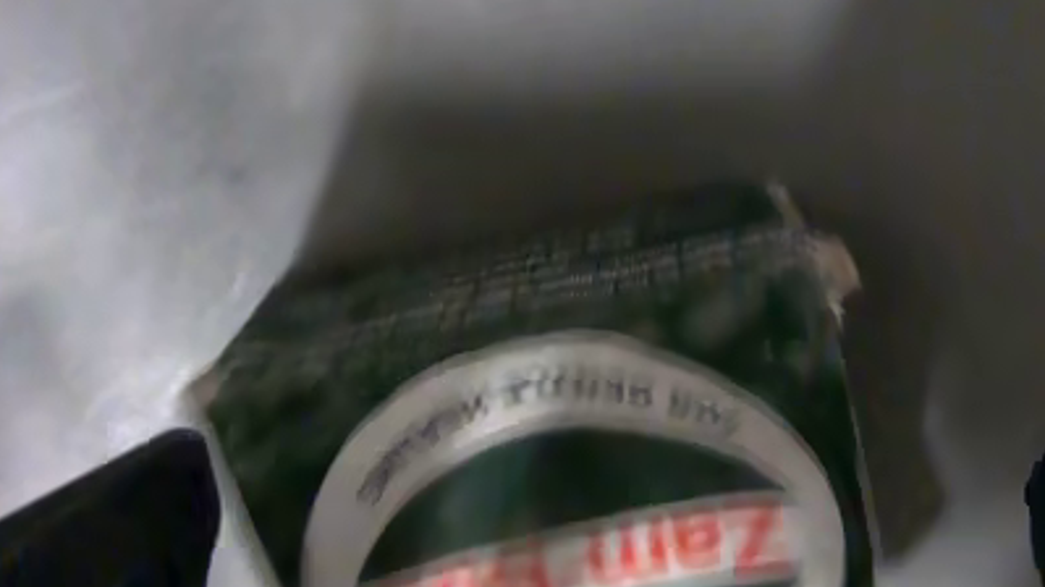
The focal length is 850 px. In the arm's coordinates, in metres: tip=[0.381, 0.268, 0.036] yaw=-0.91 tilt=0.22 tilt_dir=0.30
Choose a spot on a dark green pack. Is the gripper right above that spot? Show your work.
Dark green pack: pixel (556, 362)
Going straight down, the gripper lands at: (608, 483)
Error right in the picture ≈ -0.006 m
Error up in the picture ≈ 0.020 m
Picture right, in the arm's axes = (cos(yaw), sin(yaw)) = (cos(-0.91), sin(-0.91)) = (0.614, -0.790)
Picture up, in the arm's axes = (-sin(yaw), cos(yaw)) = (0.790, 0.614)
Move = error right × picture right + error up × picture up = -0.006 × (0.614, -0.790) + 0.020 × (0.790, 0.614) = (0.012, 0.017) m
Goal = tip + move = (0.381, 0.268) + (0.012, 0.017) = (0.393, 0.285) m
Length of the move = √(0.012² + 0.017²) = 0.021 m
Lined up (within 0.02 m)? 0.021 ≥ 0.02, so no
